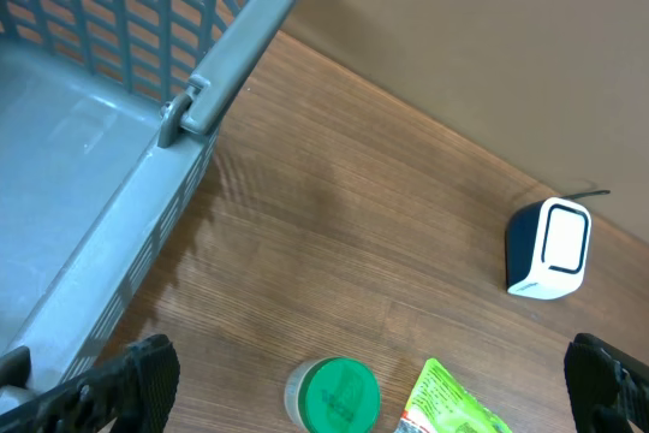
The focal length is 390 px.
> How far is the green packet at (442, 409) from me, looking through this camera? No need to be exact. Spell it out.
Four hundred fourteen millimetres.
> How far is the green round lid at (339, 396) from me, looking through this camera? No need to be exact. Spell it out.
Three hundred twenty millimetres.
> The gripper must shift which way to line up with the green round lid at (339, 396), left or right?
Left.
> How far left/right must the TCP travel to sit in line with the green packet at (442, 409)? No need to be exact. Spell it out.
Seventy-five millimetres to the right.
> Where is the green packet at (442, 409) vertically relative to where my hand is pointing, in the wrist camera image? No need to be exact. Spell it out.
Two hundred ninety-four millimetres down.
